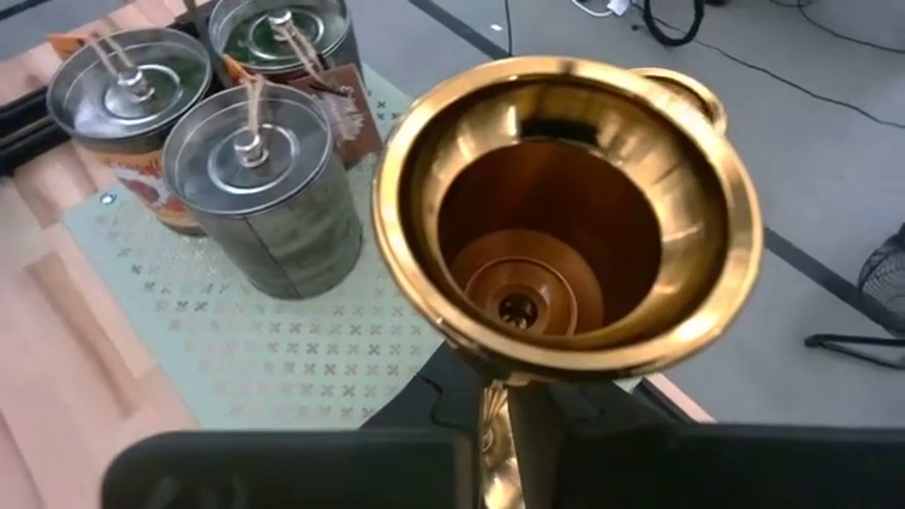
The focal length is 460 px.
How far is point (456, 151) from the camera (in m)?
0.086
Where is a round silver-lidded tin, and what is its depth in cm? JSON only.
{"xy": [259, 184], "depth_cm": 19.9}
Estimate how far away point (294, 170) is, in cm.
20.3
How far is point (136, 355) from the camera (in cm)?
40.4
